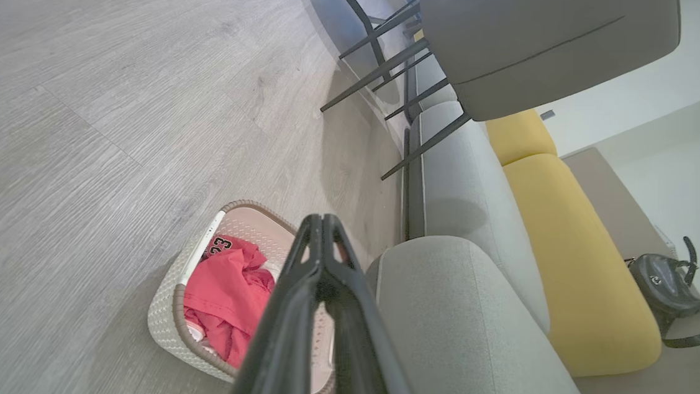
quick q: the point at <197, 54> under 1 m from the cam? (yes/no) yes
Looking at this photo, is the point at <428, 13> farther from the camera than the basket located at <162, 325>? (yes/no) yes
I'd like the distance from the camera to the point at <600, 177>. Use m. 2.012 m
